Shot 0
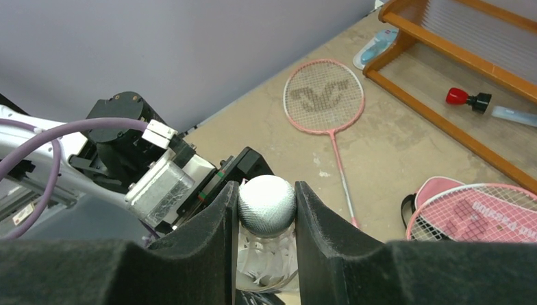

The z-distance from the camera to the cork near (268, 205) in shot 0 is 12.1 centimeters.
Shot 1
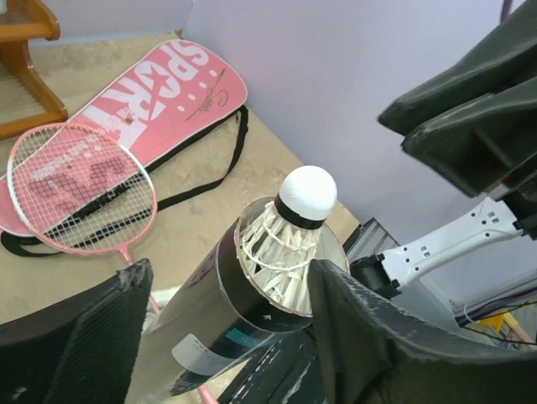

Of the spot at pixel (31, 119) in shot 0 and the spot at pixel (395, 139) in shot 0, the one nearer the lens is the spot at pixel (31, 119) in shot 0.
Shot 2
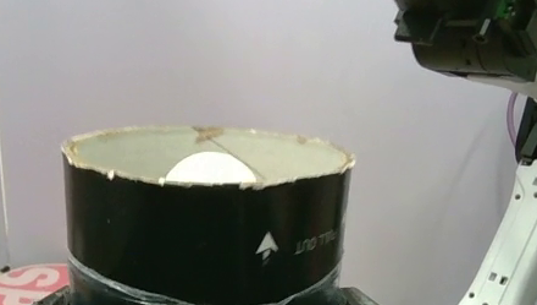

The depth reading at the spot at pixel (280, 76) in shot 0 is 82.8 centimeters.
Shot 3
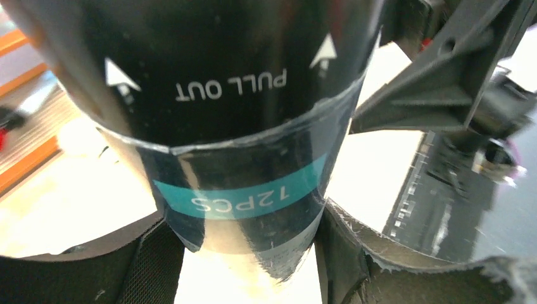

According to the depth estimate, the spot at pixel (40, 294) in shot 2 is 78.8 centimeters from the camera.
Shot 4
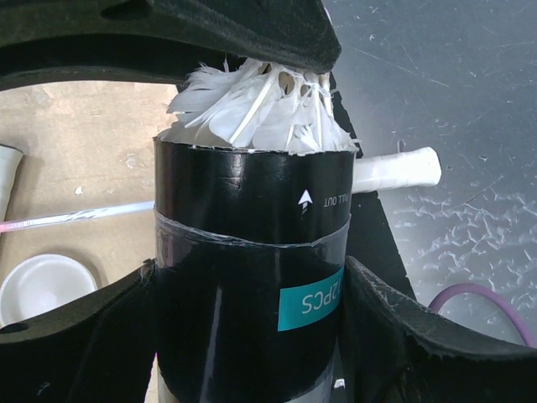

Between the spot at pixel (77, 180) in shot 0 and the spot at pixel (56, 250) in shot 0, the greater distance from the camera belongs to the spot at pixel (77, 180) in shot 0.
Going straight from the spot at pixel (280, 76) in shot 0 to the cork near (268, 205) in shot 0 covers 74.5 centimeters.
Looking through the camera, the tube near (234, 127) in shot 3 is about 5.5 centimeters away.
